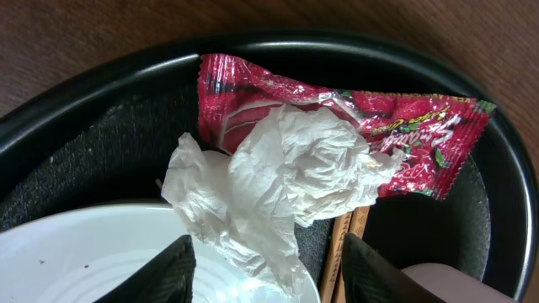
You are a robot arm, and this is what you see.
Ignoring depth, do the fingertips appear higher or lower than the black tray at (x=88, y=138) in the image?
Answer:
lower
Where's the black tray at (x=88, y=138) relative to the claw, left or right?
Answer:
left
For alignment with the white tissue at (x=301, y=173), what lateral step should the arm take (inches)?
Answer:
0.5 in to the right
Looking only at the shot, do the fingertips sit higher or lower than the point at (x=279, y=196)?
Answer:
lower
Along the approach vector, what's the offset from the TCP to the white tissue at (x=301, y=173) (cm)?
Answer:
2.6 cm
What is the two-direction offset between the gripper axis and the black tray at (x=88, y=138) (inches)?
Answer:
2.9 in to the left and 1.1 in up
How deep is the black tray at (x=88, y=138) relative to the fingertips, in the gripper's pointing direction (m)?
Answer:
0.031 m
